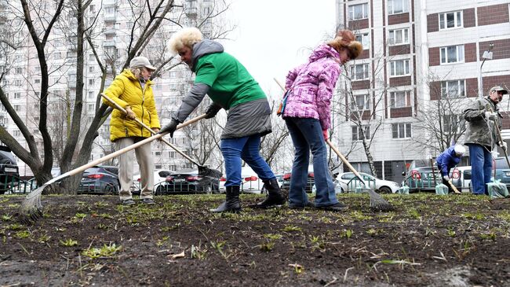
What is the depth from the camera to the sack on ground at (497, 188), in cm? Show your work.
Opposite edges: (487, 189), (508, 189)
True size across the view ≈ 30.8 cm
Apparent size = 508 − 487 = 21 px
Focal length ≈ 460 px
Depth = focal length × true size ÷ apparent size = 460 × 30.8 ÷ 21 = 674.7 cm
